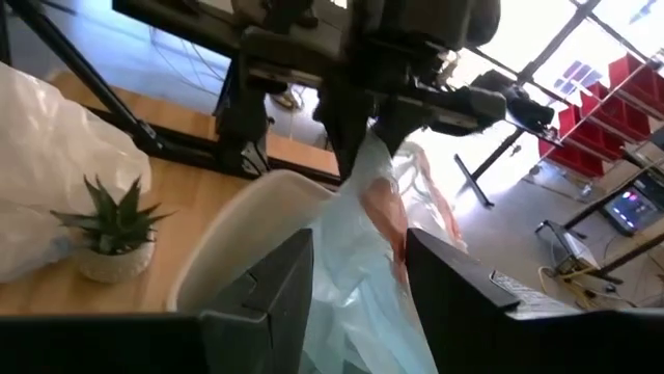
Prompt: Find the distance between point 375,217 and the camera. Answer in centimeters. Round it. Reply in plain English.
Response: The estimated depth of point 375,217 from the camera is 21 centimeters.

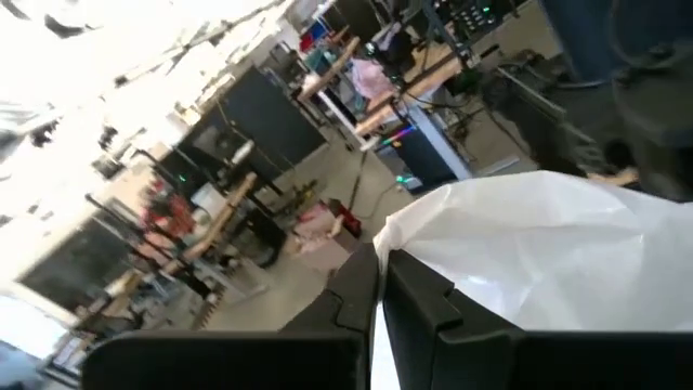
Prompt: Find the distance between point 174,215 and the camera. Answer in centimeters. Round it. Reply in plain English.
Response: The estimated depth of point 174,215 from the camera is 390 centimeters.

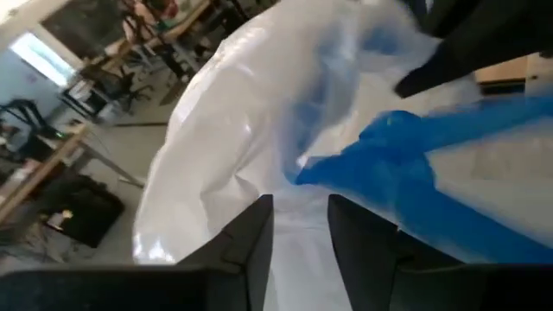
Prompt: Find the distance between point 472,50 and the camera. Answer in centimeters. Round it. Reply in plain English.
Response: The estimated depth of point 472,50 from the camera is 14 centimeters.

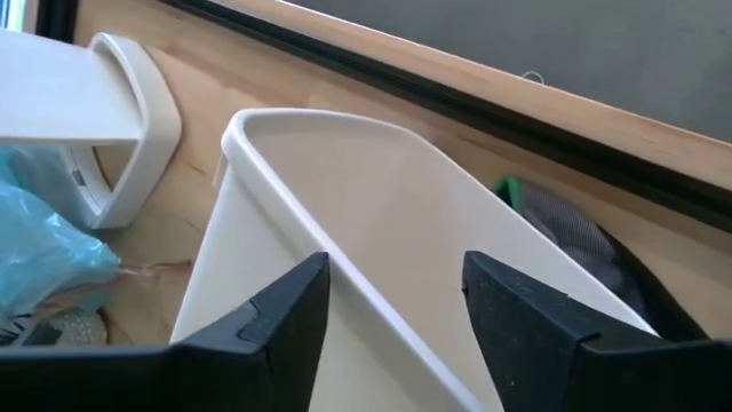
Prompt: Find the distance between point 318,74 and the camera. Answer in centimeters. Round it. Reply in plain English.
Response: The estimated depth of point 318,74 from the camera is 34 centimeters.

